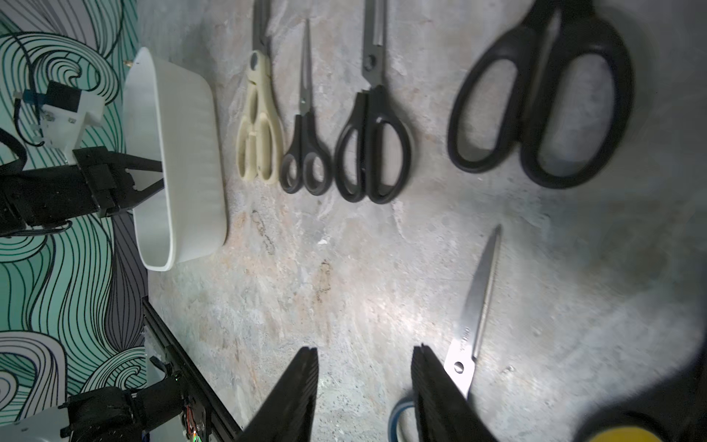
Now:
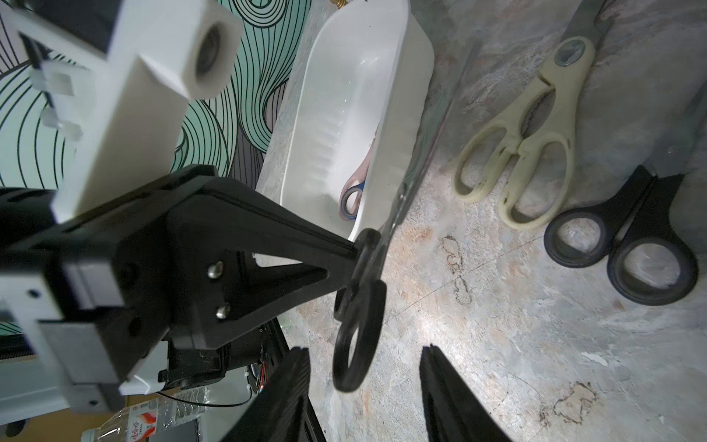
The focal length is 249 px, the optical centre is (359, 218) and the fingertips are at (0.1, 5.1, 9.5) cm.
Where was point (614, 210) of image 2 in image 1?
[294, 146]
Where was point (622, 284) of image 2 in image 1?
[310, 189]
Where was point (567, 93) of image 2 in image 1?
[260, 86]
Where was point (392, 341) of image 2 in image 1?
[252, 313]
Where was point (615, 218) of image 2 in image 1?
[296, 151]
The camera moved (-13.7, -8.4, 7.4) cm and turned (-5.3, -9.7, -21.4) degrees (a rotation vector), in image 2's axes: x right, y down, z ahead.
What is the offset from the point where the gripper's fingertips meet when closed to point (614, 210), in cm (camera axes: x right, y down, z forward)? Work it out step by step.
Same point in image 1: (294, 146)
Lens distortion: small
With the camera's turn undone = (294, 146) rotated by (5.3, 9.7, 21.4) degrees = (370, 111)
Parallax in x = 370 - 614 = -244 px
Pixels from centre = 370 - 359 = 11 px
Depth = (focal length * move right - pixels from centre * move ahead) / parallax = (249 * (-13.7) - 11 * 7.4) / (-244) = (-3411.3 - 81.4) / (-244) = -3492.7 / (-244) = 14.3 cm
Right of the camera = (x - centre x) * depth / focal length = (614 - 359) * 14.3 / 249 = 14.6 cm
Down from the camera = (y - centre y) * depth / focal length = (210 - 218) * 14.3 / 249 = -0.5 cm
From the fingertips = (right, down, depth) - fingertips = (14.6, -0.5, 14.3) - (0.1, 5.1, 9.5) = (14.5, -5.6, 4.8) cm
Between the fingers? no
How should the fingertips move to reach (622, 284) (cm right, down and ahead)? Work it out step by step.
Same point in image 1: (310, 189)
Lens distortion: small
With the camera's turn undone = (310, 189) rotated by (5.3, 9.7, 21.4) degrees = (370, 158)
Parallax in x = 370 - 622 = -252 px
Pixels from centre = 370 - 359 = 11 px
Depth = (focal length * move right - pixels from centre * move ahead) / parallax = (249 * (-13.7) - 11 * 7.4) / (-252) = (-3411.3 - 81.4) / (-252) = -3492.7 / (-252) = 13.9 cm
Right of the camera ≈ 14.8 cm
Down from the camera ≈ 3.5 cm
From the fingertips = (right, down, depth) - fingertips = (14.8, 3.5, 13.9) - (0.1, 5.1, 9.5) = (14.7, -1.6, 4.4) cm
Between the fingers? no
